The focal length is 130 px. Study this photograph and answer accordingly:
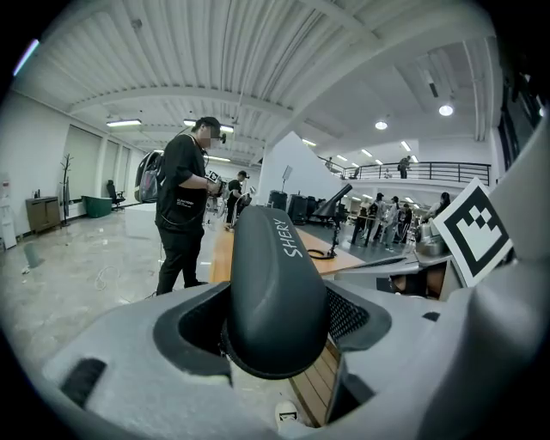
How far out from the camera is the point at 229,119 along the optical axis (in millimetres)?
2773

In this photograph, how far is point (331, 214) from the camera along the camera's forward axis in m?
0.804

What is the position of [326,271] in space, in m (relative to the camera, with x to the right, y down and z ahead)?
(0.288, 0.291, 0.675)

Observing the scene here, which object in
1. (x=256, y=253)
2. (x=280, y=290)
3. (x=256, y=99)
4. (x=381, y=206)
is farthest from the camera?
(x=381, y=206)

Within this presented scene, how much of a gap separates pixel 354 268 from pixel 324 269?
61.4cm

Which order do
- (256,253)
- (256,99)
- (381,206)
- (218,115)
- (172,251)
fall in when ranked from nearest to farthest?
(256,253), (172,251), (256,99), (218,115), (381,206)

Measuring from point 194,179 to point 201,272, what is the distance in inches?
55.25

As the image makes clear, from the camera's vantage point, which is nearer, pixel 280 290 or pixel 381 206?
pixel 280 290

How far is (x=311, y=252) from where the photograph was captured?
92.1 cm

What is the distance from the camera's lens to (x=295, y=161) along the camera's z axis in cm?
435.1

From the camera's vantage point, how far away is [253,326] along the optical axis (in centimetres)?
6.1

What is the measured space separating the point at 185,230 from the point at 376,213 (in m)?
4.687

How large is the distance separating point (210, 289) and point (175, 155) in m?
0.945

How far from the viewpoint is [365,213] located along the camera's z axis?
3.704 meters

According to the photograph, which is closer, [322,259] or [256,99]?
[322,259]

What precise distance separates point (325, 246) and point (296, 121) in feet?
8.649

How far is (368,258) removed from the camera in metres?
2.322

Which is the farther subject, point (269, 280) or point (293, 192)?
point (293, 192)

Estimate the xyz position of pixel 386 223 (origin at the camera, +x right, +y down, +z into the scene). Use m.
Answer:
(3.418, 0.135, 3.269)

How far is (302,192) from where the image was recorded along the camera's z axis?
185.28 inches

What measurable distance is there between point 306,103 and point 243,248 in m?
2.732

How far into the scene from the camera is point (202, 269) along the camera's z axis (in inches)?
65.89

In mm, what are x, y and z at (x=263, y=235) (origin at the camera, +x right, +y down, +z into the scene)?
(-10, 13, 110)
